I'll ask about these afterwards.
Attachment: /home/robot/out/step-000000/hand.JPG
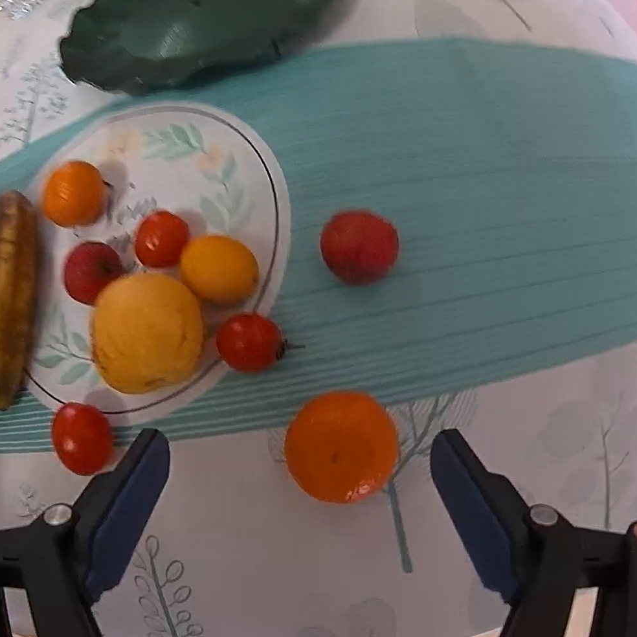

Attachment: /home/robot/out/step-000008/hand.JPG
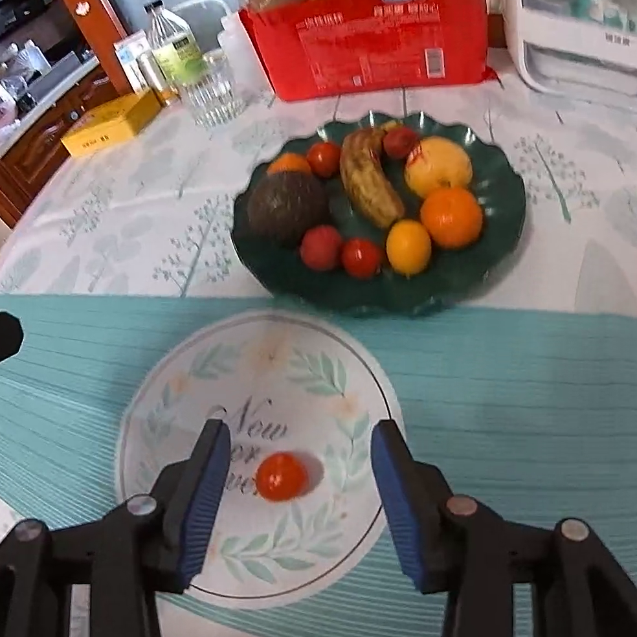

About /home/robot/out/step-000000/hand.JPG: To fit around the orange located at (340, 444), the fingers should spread 1.8 inches.
